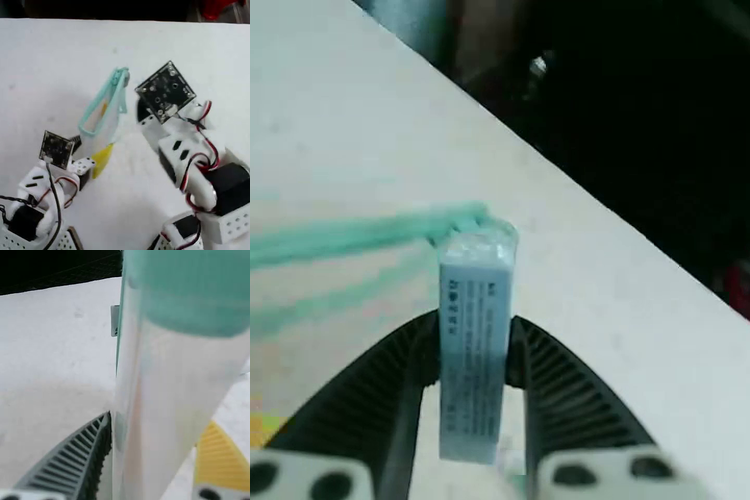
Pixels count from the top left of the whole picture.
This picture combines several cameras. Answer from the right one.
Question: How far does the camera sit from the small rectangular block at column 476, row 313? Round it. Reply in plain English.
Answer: Estimated at 5 in.

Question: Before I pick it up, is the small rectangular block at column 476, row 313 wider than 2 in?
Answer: no

